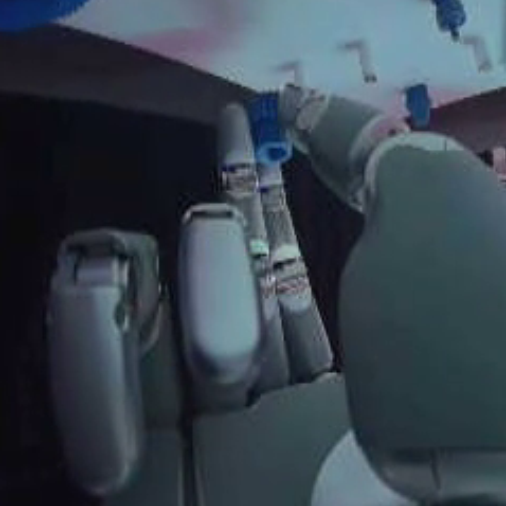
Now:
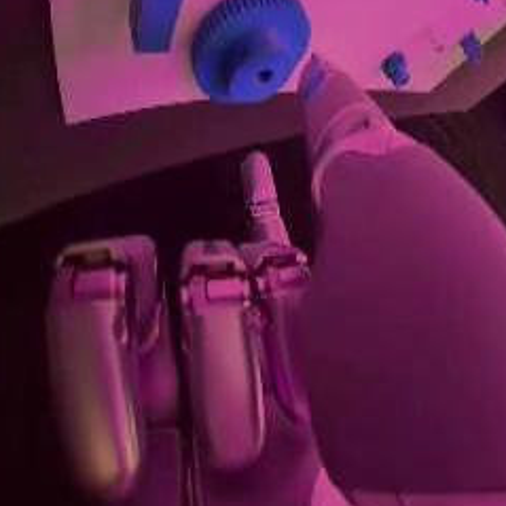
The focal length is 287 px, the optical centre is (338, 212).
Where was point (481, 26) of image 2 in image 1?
[437, 82]
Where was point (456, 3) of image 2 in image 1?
[413, 22]
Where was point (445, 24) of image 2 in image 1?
[388, 49]
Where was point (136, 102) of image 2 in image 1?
out of view
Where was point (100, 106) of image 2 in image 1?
out of view
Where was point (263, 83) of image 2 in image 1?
out of view
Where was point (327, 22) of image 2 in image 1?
out of view
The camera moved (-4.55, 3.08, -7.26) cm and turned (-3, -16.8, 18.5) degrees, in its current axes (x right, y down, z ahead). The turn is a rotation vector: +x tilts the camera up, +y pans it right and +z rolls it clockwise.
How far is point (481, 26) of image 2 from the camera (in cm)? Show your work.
Match in image 1: (437, 82)
Lens distortion: too large to triangulate
Depth by eye ≈ 25.5 cm
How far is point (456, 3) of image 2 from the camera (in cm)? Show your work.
Match in image 1: (413, 22)
Lens distortion: too large to triangulate
Depth by eye ≈ 19.4 cm
